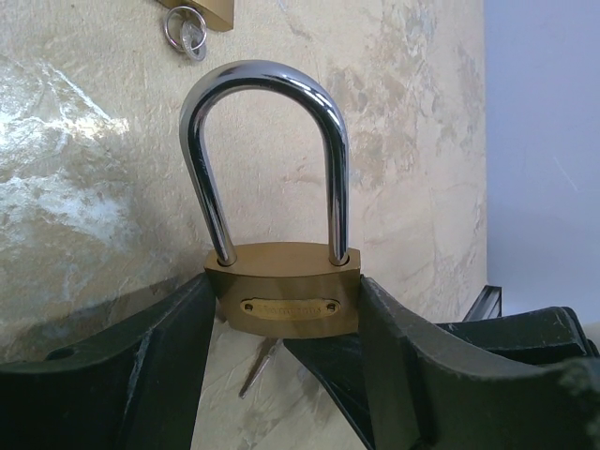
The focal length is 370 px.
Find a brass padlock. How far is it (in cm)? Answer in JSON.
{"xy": [277, 290], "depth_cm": 13.1}
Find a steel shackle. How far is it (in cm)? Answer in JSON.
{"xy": [240, 75], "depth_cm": 9.1}
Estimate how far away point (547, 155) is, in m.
0.521
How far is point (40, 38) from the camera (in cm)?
10.7
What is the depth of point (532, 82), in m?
0.507
